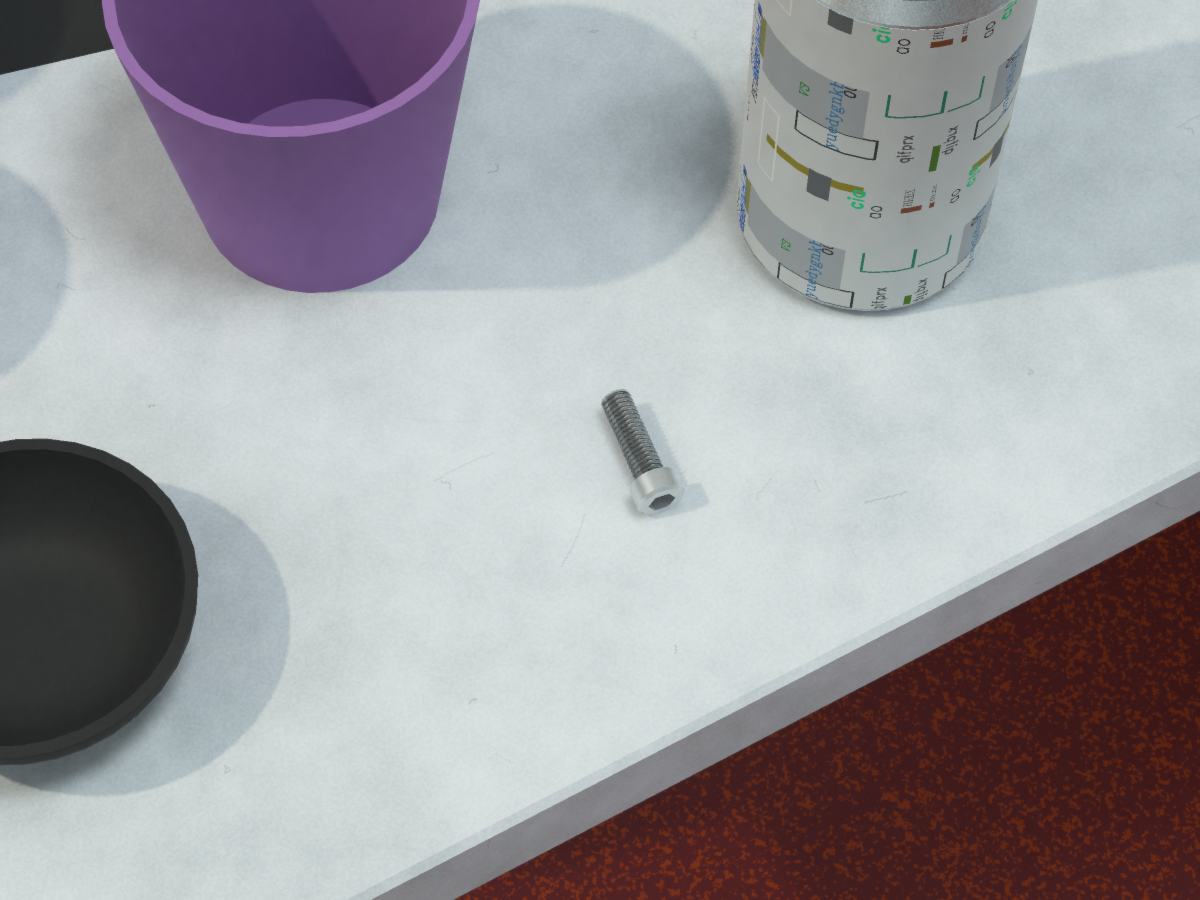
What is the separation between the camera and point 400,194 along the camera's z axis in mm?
672

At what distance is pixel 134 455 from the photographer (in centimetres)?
68.0

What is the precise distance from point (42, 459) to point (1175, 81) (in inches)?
12.69

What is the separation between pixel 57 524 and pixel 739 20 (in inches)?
9.35

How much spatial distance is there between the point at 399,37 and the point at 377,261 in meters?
0.059

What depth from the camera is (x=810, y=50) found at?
24.44 inches

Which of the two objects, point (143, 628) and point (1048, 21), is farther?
point (1048, 21)

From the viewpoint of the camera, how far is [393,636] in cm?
65.5

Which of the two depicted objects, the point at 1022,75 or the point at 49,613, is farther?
the point at 1022,75

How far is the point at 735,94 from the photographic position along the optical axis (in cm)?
73.9

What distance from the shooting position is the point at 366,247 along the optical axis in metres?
0.688

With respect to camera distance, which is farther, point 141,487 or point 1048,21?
point 1048,21

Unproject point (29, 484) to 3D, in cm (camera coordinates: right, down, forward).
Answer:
(-13.8, 0.8, 65.7)

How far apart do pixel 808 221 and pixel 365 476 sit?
0.127m

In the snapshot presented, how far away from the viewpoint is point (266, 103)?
2.388 ft

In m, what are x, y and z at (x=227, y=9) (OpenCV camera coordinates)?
(-0.096, -0.113, 0.698)

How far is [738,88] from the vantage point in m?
0.741
